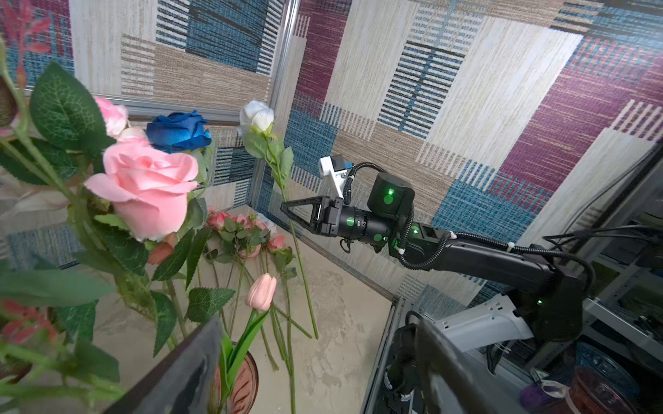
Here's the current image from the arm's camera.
Operator: Facing the lens head-on, would the deep blue rose at column 176, row 132 be off to your left or right?
A) left B) right
Robot: B
Operator: Would the deep blue rose at column 176, row 132 have to move rightward in the picture to reach its centre?
A) no B) yes
Robot: B
